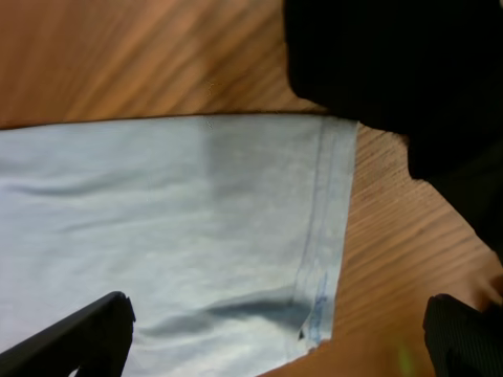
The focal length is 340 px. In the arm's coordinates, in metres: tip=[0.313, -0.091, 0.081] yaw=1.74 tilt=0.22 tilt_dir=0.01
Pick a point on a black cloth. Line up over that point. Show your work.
Black cloth: at (480, 78)
Going straight down, the gripper lands at: (285, 146)
Gap right in the image ≈ 0.075 m
Gap up in the image ≈ 0.040 m
Image right, in the arm's axes = (cos(yaw), sin(yaw)) = (cos(1.74), sin(1.74)) = (-0.168, 0.986)
Image up, in the arm's axes = (-sin(yaw), cos(yaw)) = (-0.986, -0.168)
Move = gap right * image right + gap up * image up = 0.075 * (-0.168, 0.986) + 0.040 * (-0.986, -0.168) = (-0.052, 0.067) m
Target = tip + move = (0.313, -0.091) + (-0.052, 0.067) = (0.261, -0.024) m
Length of the move = sqrt((-0.052)^2 + 0.067^2) = 0.085 m
Lined up to begin with (within 0.02 m)? 0.085 >= 0.02, so no
